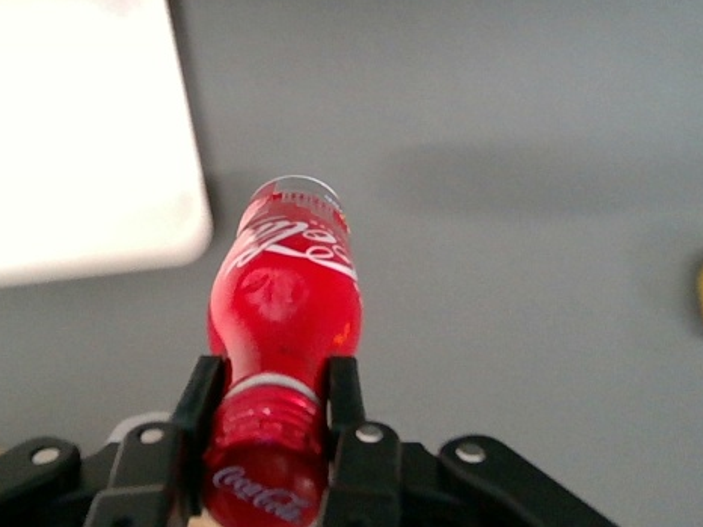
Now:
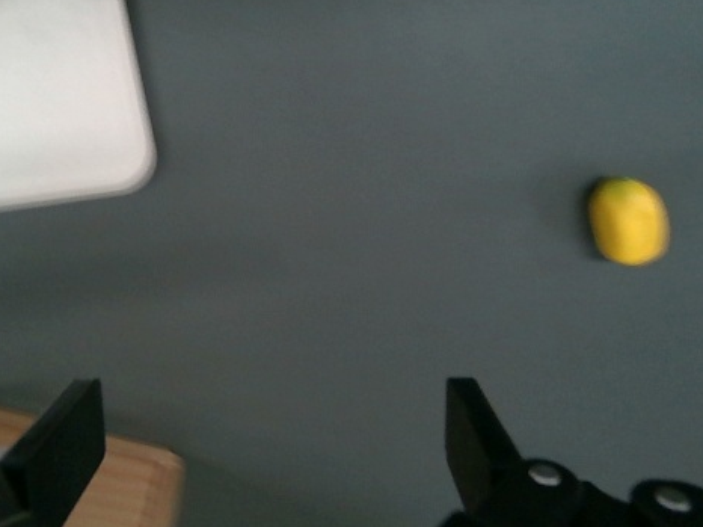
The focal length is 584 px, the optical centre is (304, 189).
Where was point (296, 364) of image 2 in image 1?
hidden
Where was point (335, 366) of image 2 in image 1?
hidden
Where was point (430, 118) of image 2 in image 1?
[516, 183]
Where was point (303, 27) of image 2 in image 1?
[374, 86]
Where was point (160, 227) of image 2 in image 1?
hidden
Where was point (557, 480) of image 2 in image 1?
on the gripper
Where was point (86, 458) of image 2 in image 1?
on the gripper
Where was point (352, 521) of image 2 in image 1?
out of view
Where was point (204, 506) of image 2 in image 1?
out of view
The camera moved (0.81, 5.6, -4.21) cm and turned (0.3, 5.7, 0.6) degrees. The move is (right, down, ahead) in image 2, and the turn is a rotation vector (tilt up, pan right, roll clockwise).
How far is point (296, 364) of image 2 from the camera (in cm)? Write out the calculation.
In image 1: hidden, so can't triangulate
Depth ≈ 55.0 cm
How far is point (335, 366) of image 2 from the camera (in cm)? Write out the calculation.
In image 1: hidden, so can't triangulate
Depth ≈ 55.4 cm
